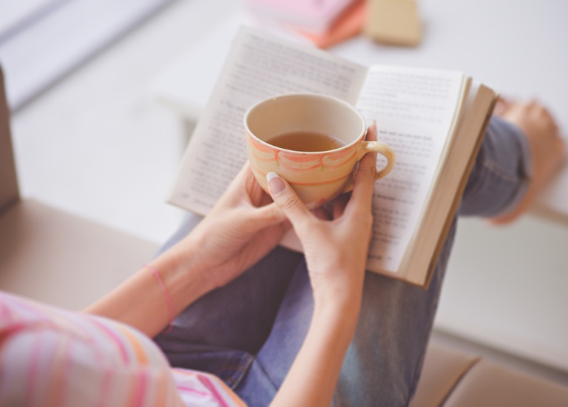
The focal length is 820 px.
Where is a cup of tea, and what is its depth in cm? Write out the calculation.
Pixel: (309, 143)
Opposite edges: (245, 127), (392, 166)
Apparent span = sqrt((392 - 245)^2 + (166 - 127)^2) = 152 px
True span: about 12.2 cm
Depth = focal length * true span / apparent span = 820 * 12.2 / 152 = 65.8 cm
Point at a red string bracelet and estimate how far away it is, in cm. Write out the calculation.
Pixel: (166, 296)
Opposite edges: (154, 268), (173, 326)
Apparent span = sqrt((173 - 154)^2 + (326 - 268)^2) = 61 px
True span: about 5.4 cm
Depth = focal length * true span / apparent span = 820 * 5.4 / 61 = 72.6 cm
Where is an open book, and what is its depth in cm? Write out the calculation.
Pixel: (385, 98)
Opposite edges: (208, 103), (470, 169)
Apparent span = sqrt((470 - 208)^2 + (169 - 103)^2) = 270 px
True span: about 23.8 cm
Depth = focal length * true span / apparent span = 820 * 23.8 / 270 = 72.3 cm
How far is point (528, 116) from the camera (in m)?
0.973
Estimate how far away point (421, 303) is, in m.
0.733
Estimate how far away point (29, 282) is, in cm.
81.2
